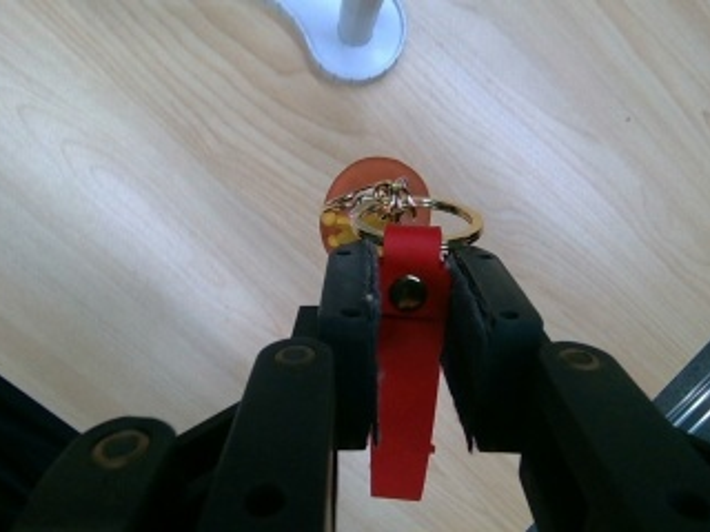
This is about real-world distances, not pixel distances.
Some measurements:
How far would I have to move to get from the spot at pixel (227, 224) to the spot at pixel (558, 191) in a straight line? No need to be exact. Reply in plain English. Answer: Just about 211 millimetres.
Camera-to-spot at pixel (577, 377) range? No need to be exact. Reply in plain English. Answer: It's roughly 68 millimetres from the lens.
Is the separation between the spot at pixel (136, 136) and the camera under 600 millimetres? Answer: yep
I'm wondering how far the spot at pixel (21, 249) is from the spot at pixel (577, 377). No need to be exact. Reply in plain English. Answer: They're about 326 millimetres apart.
how far is the spot at pixel (16, 426) from the spot at pixel (136, 136) in real life
No need to be exact. Reply in plain English. Answer: My estimate is 206 millimetres.
Estimate how far from the lens the spot at pixel (558, 191) is. No need to be exact. Reply in plain English. Answer: The spot at pixel (558, 191) sits about 308 millimetres away.
